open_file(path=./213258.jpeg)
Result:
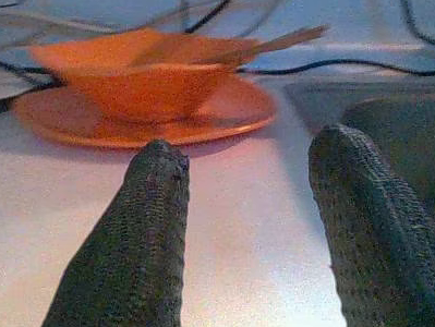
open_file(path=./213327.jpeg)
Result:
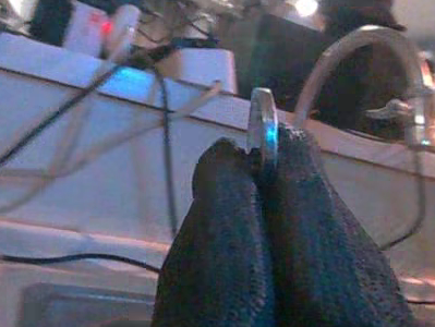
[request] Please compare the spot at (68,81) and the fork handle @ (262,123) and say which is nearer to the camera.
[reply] the fork handle @ (262,123)
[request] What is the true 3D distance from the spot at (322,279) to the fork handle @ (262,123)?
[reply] 3.5 cm
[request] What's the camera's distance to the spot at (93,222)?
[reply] 51.4 cm
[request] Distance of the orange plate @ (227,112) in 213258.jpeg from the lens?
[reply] 40.4 cm
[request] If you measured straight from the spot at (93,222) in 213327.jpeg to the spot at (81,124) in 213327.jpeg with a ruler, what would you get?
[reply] 11.6 cm
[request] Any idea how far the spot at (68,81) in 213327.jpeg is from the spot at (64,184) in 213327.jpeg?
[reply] 11.5 cm
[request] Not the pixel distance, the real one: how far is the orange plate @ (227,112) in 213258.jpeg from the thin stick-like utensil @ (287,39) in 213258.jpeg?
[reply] 11.2 cm
